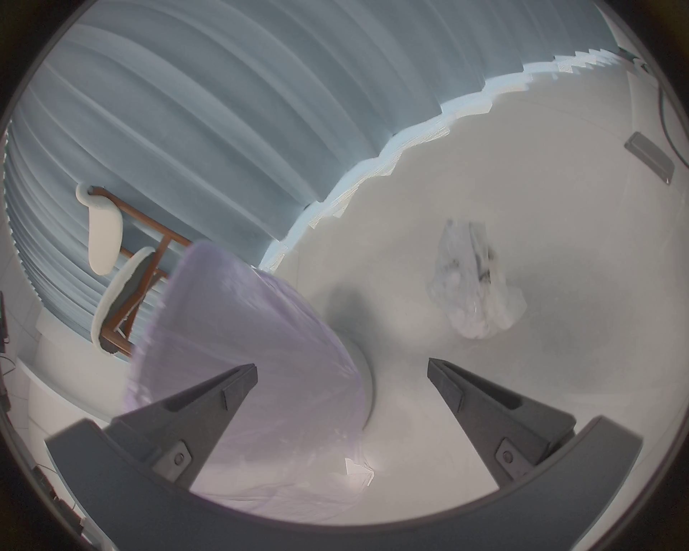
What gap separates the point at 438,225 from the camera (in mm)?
279

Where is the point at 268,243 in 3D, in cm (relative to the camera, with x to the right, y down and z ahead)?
(-29.9, -13.0, 70.1)

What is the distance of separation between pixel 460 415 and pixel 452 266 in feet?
0.474

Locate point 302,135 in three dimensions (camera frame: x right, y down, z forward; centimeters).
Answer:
(-12.0, -40.8, 45.5)

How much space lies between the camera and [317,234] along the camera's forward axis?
557 millimetres

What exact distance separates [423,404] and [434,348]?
2.63 inches

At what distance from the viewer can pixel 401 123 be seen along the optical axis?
1.452ft

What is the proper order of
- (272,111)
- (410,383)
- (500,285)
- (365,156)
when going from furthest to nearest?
(365,156) > (272,111) > (410,383) > (500,285)

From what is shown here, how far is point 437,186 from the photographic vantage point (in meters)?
0.318

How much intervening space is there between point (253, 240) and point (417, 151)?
62.9cm

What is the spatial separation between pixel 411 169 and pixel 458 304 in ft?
1.243

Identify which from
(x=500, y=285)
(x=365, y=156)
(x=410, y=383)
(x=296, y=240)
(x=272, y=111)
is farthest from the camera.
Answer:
(x=296, y=240)

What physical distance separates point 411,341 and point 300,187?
53.2 centimetres

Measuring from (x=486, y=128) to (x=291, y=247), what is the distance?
2.185 feet

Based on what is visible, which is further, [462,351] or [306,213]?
[306,213]

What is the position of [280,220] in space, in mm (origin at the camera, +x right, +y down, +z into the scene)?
(-220, -194, 612)

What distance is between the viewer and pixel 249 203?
0.534 meters

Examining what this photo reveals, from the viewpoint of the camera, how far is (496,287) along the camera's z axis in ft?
0.463

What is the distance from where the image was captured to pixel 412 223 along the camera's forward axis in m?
0.322

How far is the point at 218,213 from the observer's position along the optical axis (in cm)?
56.2

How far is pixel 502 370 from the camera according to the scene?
138mm

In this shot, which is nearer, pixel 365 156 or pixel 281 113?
pixel 281 113
